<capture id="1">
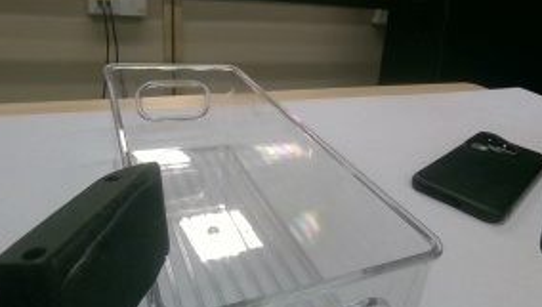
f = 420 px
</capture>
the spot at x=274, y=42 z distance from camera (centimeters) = 170.9
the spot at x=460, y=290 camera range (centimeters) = 22.8
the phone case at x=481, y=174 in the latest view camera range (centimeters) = 34.0
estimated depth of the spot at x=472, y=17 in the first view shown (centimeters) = 144.3
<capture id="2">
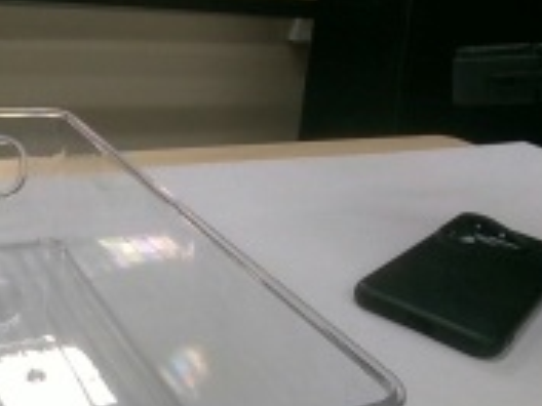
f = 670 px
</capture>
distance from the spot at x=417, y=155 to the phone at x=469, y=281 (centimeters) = 29.4
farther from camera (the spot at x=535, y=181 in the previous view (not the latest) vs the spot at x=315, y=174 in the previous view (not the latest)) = spot at x=535, y=181 in the previous view (not the latest)
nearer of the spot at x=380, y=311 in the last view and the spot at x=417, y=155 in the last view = spot at x=380, y=311 in the last view
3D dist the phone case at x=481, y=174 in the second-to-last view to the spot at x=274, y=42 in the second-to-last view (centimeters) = 145.8
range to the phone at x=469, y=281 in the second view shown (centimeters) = 37.0
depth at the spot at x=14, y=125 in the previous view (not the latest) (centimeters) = 38.7
